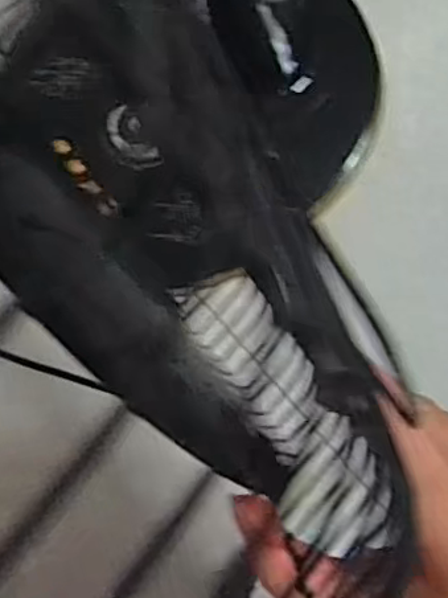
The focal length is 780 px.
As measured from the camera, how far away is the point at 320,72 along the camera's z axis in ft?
1.805

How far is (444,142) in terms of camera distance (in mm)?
594

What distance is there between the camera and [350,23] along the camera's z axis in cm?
56.2

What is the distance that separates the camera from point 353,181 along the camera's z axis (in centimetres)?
58.8

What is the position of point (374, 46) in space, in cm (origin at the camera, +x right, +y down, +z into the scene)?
(11.7, -19.6, 58.3)

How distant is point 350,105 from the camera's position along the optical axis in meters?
0.569

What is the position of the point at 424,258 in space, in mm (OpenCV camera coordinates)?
(158, -31, 601)

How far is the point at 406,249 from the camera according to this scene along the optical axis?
59.9 centimetres

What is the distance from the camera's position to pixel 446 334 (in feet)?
1.964

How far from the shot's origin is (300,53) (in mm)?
549

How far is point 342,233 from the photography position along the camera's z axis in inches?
23.49

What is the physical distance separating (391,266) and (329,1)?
205 mm

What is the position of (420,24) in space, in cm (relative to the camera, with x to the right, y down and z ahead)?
(15.4, -21.4, 58.0)
